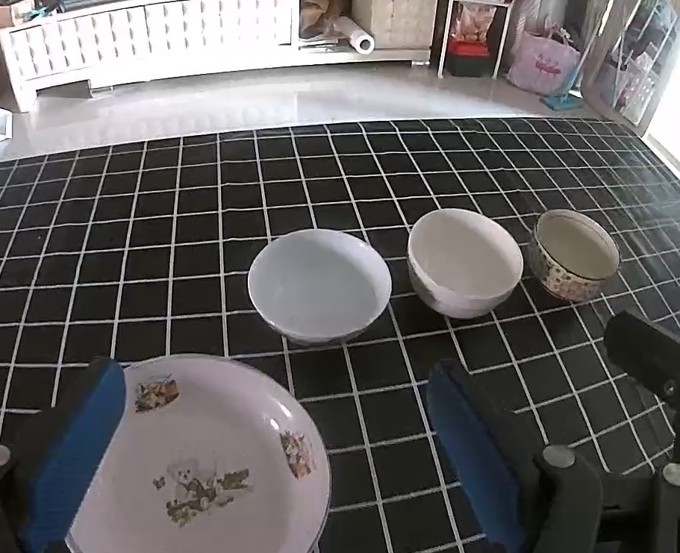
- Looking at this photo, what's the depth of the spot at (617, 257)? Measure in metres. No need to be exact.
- About 0.43 meters.
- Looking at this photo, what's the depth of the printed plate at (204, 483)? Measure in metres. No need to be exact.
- About 0.29 meters.
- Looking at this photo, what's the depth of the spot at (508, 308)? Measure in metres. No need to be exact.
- About 0.45 meters.
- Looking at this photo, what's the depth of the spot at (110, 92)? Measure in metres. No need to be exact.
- About 1.56 meters.
